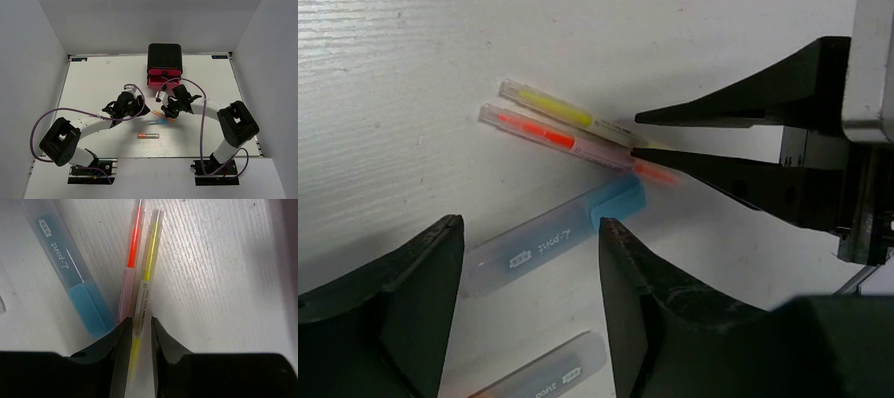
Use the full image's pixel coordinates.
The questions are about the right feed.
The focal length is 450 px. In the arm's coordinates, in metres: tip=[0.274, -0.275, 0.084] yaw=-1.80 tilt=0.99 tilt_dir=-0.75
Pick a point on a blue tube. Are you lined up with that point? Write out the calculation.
Blue tube: pixel (554, 236)
Going straight down, the gripper lands at: (442, 203)
Error right in the image ≈ 0.054 m
Error up in the image ≈ -0.019 m
Image right, in the arm's axes = (cos(yaw), sin(yaw)) = (cos(-1.80), sin(-1.80)) = (-0.227, -0.974)
Image up, in the arm's axes = (-sin(yaw), cos(yaw)) = (0.974, -0.227)
Move = error right * image right + error up * image up = 0.054 * (-0.227, -0.974) + (-0.019) * (0.974, -0.227) = (-0.031, -0.048) m
Target = tip + move = (0.274, -0.275) + (-0.031, -0.048) = (0.243, -0.323) m
Distance to move = sqrt((-0.031)^2 + (-0.048)^2) = 0.057 m
Lined up (within 0.02 m)? 0.057 >= 0.02, so no
